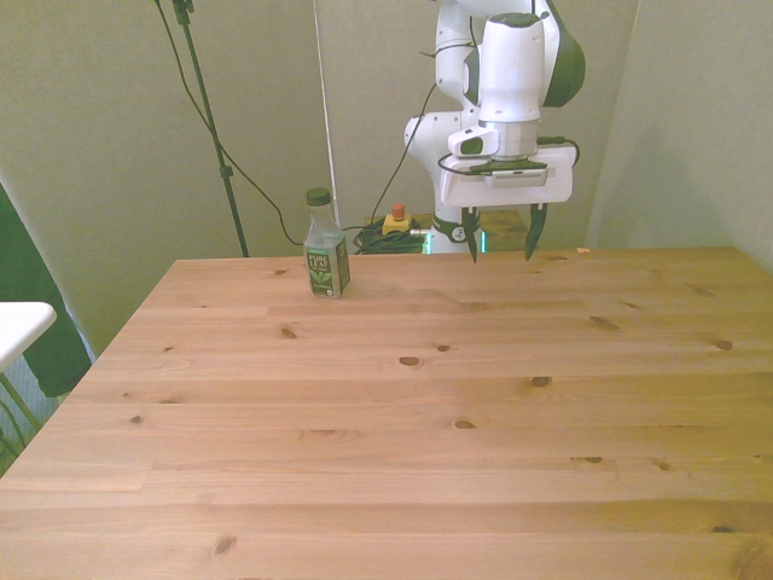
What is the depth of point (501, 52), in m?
0.596
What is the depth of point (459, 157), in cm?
66.1
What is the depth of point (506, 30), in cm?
58.7
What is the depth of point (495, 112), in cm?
63.3
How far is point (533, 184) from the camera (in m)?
0.692
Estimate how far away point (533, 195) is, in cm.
69.9
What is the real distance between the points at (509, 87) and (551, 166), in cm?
13.7
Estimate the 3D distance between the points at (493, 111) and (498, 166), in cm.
7.5
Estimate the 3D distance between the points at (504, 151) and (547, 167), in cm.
8.2
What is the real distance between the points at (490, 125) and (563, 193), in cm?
15.7
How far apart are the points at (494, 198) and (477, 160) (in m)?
0.068
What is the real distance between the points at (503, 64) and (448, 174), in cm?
15.7
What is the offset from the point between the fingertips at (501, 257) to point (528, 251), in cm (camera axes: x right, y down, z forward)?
3.9, -0.9, -1.4
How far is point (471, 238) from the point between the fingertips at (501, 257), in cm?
6.7
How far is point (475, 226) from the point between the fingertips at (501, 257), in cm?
7.8
